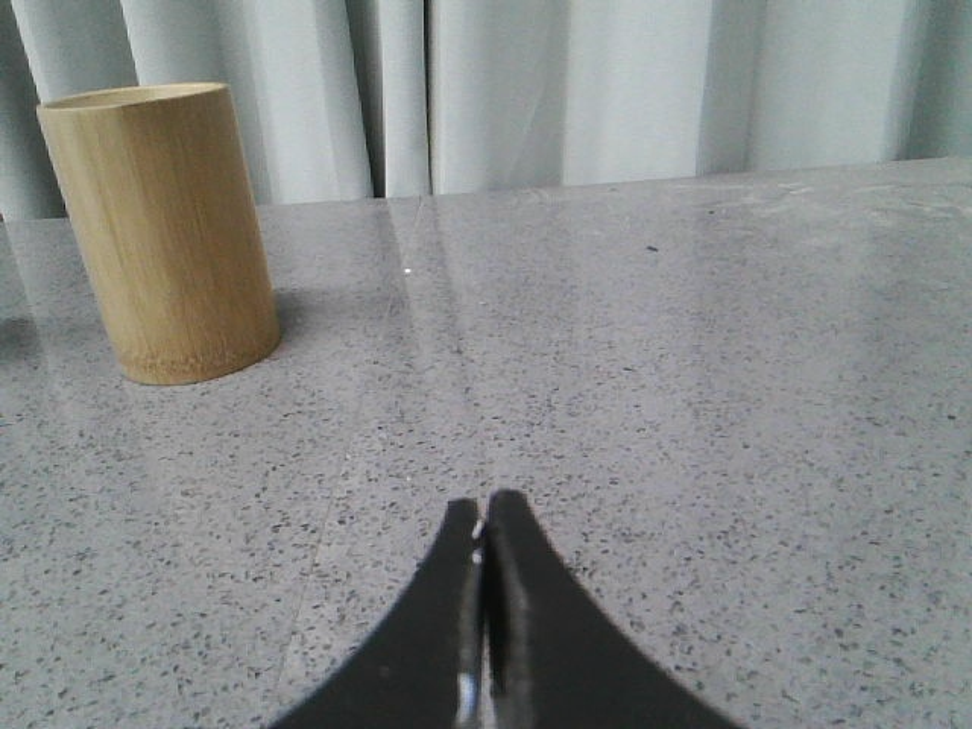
The object referred to as the bamboo cylinder at (x=160, y=228) is roughly 5.8 inches long.
